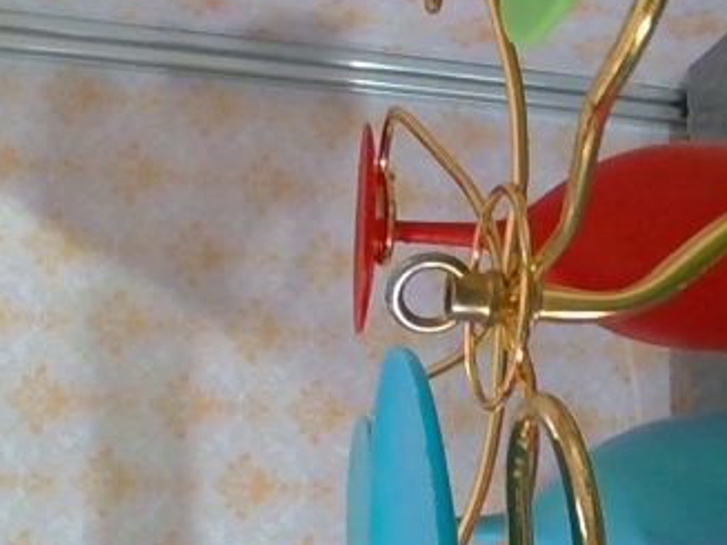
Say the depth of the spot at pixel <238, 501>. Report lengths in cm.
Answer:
79.9 cm
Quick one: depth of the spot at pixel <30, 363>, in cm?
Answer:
80.8 cm
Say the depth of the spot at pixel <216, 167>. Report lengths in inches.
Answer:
33.7 in
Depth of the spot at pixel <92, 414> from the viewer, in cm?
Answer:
80.4 cm
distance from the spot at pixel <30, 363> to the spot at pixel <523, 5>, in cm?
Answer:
74.9 cm
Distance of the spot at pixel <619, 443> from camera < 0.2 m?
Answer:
No
